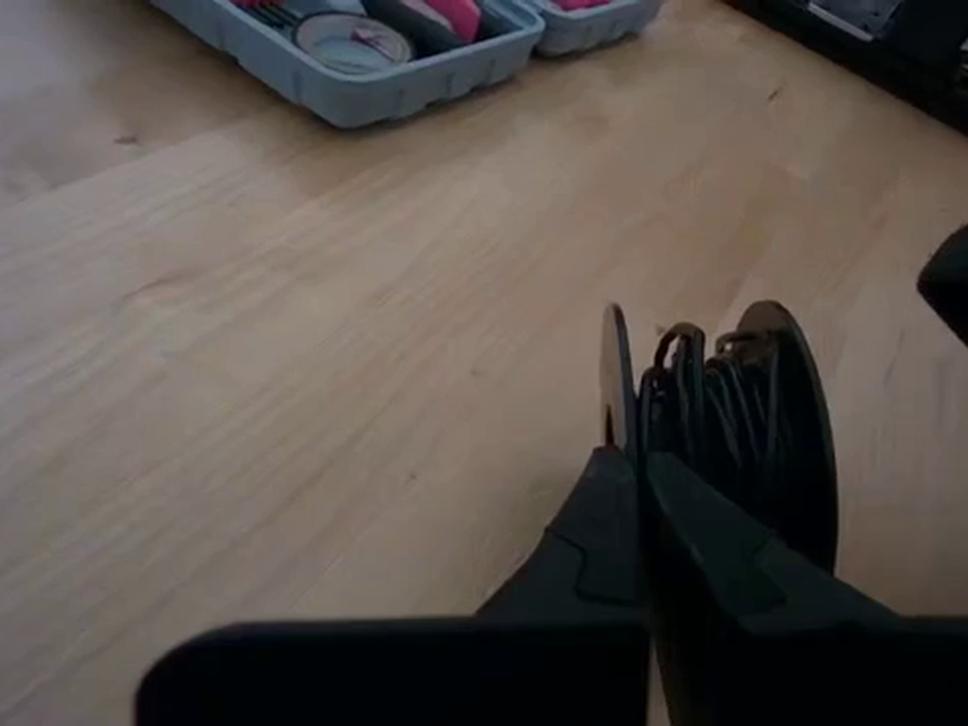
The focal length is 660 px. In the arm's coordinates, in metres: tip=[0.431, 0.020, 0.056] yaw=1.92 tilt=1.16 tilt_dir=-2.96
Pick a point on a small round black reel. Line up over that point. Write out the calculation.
Small round black reel: at (727, 412)
Where the gripper would land: (543, 613)
Error right in the picture ≈ 0.020 m
Error up in the picture ≈ 0.023 m
Picture right, in the arm's axes = (cos(yaw), sin(yaw)) = (cos(1.92), sin(1.92)) = (-0.342, 0.940)
Picture up, in the arm's axes = (-sin(yaw), cos(yaw)) = (-0.940, -0.342)
Move = error right * picture right + error up * picture up = 0.020 * (-0.342, 0.940) + 0.023 * (-0.940, -0.342) = (-0.028, 0.011) m
Goal = tip + move = (0.431, 0.020) + (-0.028, 0.011) = (0.403, 0.031) m
Length of the move = sqrt((-0.028)^2 + 0.011^2) = 0.030 m
Lined up before the move (within 0.02 m)? 0.030 >= 0.02, so no
